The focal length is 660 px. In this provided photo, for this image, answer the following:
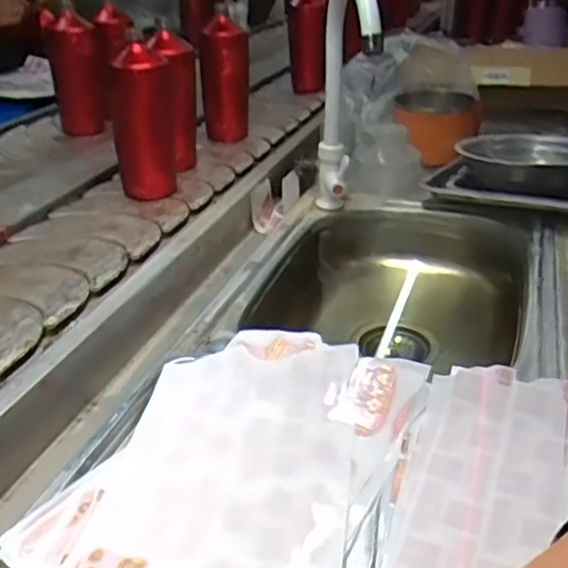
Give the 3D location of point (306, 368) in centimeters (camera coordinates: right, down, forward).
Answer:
(2.0, 7.4, 57.2)

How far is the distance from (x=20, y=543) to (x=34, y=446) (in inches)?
5.35

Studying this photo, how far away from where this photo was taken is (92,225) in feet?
2.774

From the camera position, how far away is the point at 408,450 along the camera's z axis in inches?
19.78

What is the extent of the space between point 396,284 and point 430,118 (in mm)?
348

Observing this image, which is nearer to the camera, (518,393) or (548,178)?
(518,393)

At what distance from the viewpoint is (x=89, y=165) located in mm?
977

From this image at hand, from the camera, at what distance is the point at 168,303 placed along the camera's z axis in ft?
2.443

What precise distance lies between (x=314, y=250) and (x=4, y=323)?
470 millimetres

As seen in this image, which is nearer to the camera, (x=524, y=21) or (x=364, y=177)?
(x=364, y=177)

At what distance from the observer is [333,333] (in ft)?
2.794

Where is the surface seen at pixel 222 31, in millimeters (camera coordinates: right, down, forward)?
(-98, -402, 1063)

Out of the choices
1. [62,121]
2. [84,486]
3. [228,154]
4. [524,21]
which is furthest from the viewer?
[524,21]

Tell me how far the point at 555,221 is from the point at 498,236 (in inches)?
2.98

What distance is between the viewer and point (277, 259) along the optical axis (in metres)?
0.818

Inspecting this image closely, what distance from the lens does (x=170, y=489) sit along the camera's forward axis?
475 mm

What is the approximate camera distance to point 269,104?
136.5cm

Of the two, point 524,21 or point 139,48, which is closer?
point 139,48

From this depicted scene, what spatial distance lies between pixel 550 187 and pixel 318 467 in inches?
22.44

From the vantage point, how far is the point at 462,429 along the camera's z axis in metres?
0.509

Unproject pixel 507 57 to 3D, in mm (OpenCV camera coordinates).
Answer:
(480, -486, 1409)

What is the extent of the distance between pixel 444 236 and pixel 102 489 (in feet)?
2.057

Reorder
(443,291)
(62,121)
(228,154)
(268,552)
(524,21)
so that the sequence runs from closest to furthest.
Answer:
(268,552), (443,291), (228,154), (62,121), (524,21)
